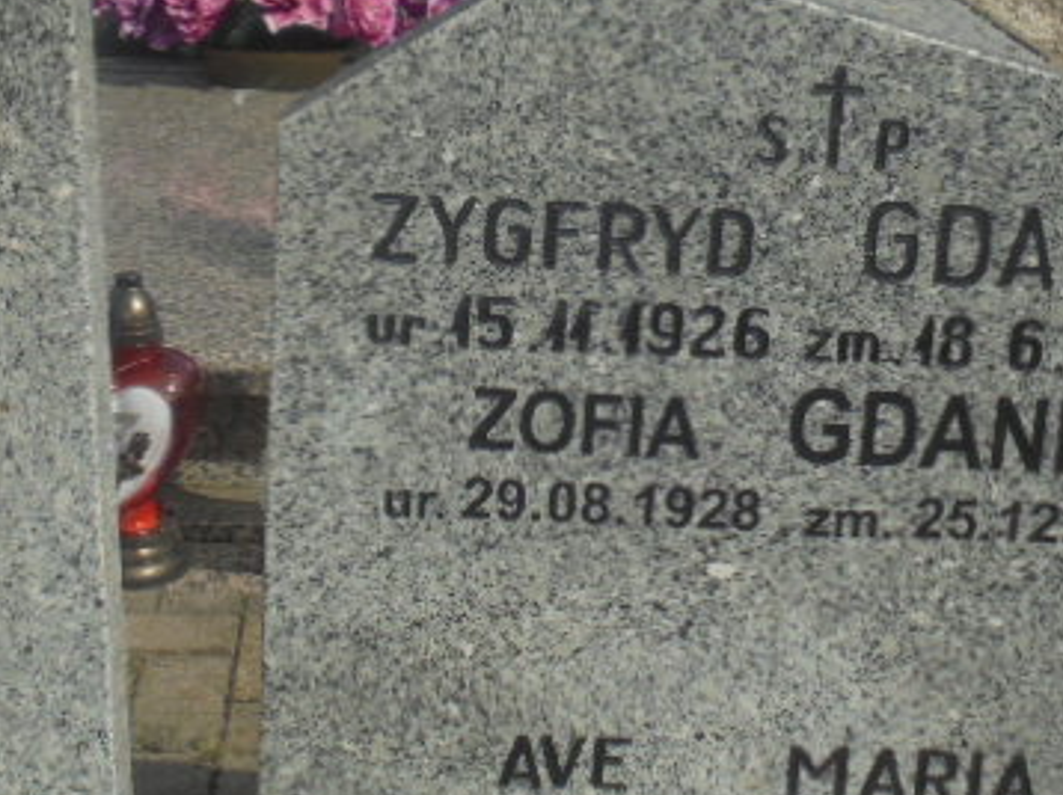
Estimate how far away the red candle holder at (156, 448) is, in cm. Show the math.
Endpoints: (137, 271), (152, 586)
Physical size: about 38.3 cm
Size in the image = sqrt((152 - 137)^2 + (586 - 271)^2) = 315 px
Focal length: about 2080 px
Depth = focal length * physical size / size in the image = 2080 * 38.3 / 315 = 252.9 cm
